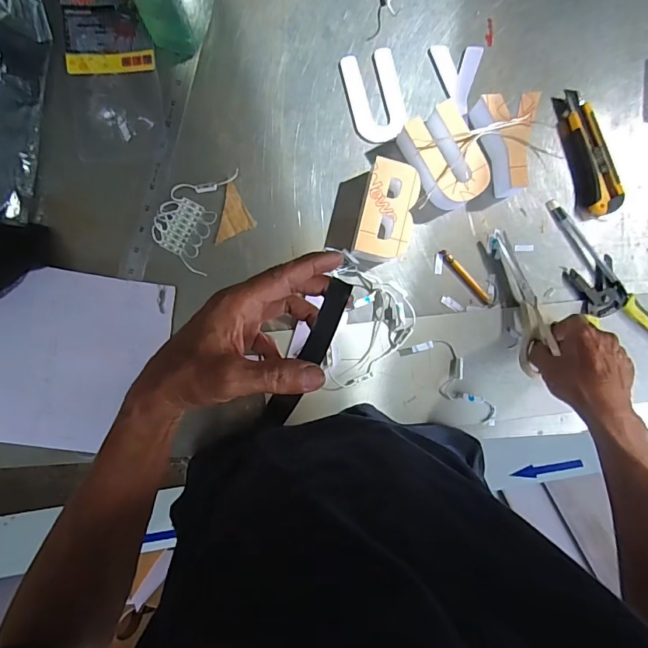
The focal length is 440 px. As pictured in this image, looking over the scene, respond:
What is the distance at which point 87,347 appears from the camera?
0.491 metres

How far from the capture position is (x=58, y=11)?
1.618ft

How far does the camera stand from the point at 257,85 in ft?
1.716

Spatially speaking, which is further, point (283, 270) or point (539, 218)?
point (539, 218)

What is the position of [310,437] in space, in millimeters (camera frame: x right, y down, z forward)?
(-12, 104, 396)

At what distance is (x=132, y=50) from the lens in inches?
19.98

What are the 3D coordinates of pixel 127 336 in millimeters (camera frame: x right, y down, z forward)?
(-225, 14, 499)

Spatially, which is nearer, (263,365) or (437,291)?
(263,365)

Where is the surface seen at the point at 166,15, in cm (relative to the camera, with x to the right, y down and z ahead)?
(-16.4, -32.2, 45.4)

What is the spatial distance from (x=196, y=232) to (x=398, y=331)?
0.873ft

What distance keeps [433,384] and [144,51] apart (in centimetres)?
52.4

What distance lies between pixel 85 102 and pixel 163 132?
3.44 inches

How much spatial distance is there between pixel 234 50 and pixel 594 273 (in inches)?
20.56

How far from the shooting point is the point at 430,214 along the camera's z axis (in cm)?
53.6

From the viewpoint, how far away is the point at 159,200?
510mm

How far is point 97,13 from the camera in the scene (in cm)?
50.5

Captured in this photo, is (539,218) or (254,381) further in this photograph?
(539,218)

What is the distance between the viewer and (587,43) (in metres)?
0.549

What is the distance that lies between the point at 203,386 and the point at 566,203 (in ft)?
1.656

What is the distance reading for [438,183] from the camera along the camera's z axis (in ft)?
1.638

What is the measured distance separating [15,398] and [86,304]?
127 mm
